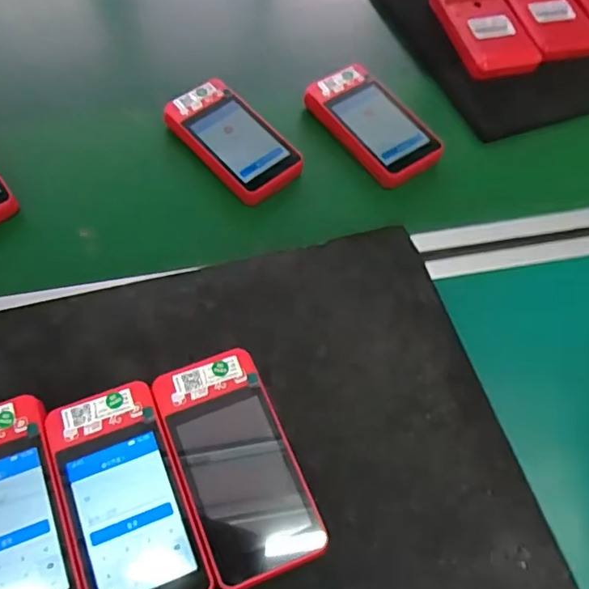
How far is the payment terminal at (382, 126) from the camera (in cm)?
45.4
